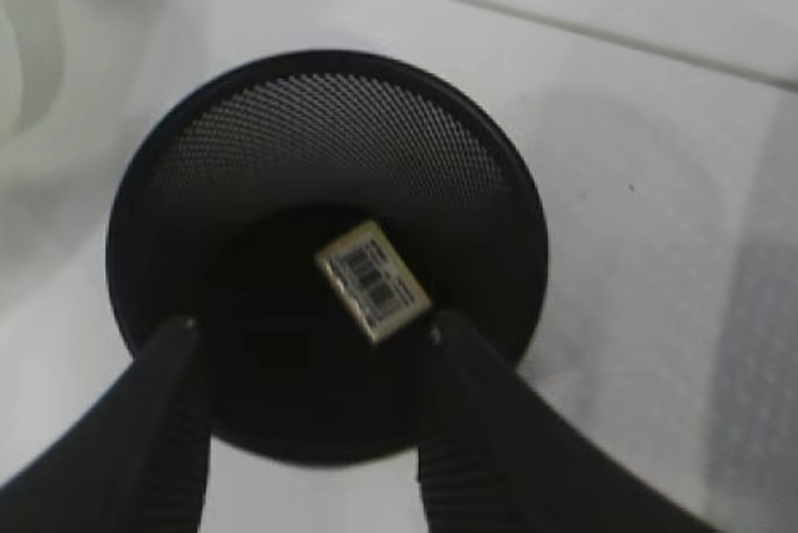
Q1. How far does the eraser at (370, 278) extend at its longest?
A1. 1.3 inches

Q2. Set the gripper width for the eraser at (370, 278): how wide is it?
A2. 0.9 inches

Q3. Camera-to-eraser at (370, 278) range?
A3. 9.7 inches

